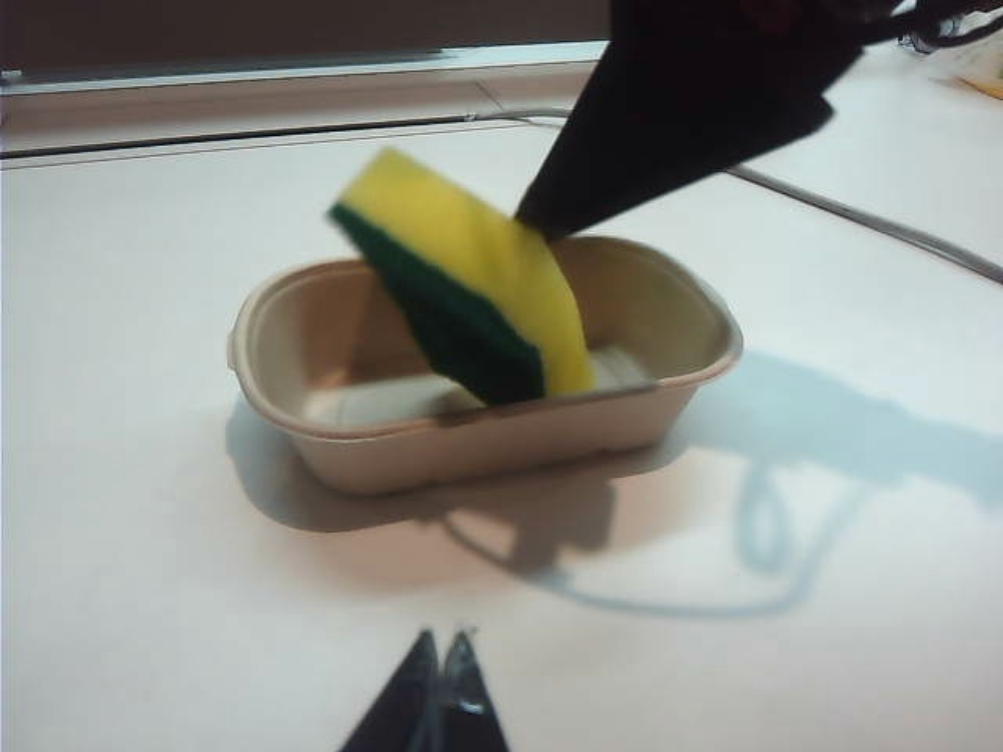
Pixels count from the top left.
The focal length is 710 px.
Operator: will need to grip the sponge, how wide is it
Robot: 2.0 inches.
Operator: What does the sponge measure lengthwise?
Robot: 3.8 inches.
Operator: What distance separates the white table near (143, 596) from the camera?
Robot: 9.0 inches.
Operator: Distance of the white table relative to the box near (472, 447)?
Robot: 4.5 inches.
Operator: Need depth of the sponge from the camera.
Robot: 8.1 inches.
